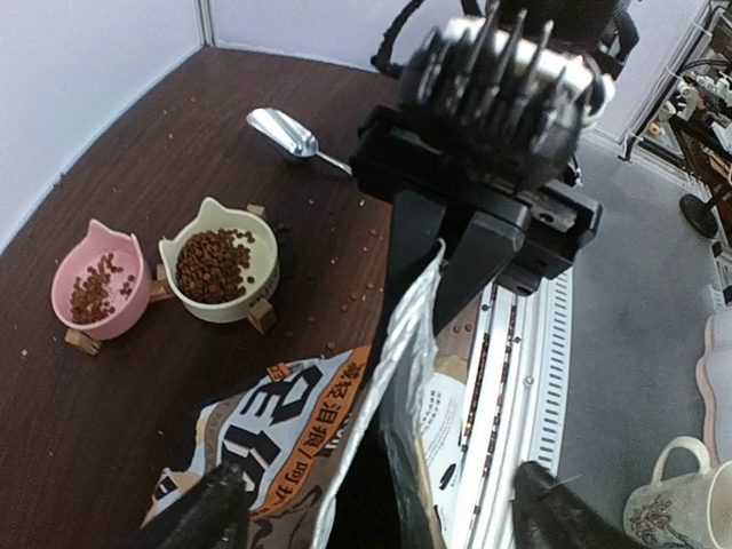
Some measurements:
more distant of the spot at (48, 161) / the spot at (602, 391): The spot at (48, 161)
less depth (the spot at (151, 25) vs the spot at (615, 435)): The spot at (615, 435)
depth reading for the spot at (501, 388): 0.407 metres
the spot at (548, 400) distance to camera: 0.402 metres
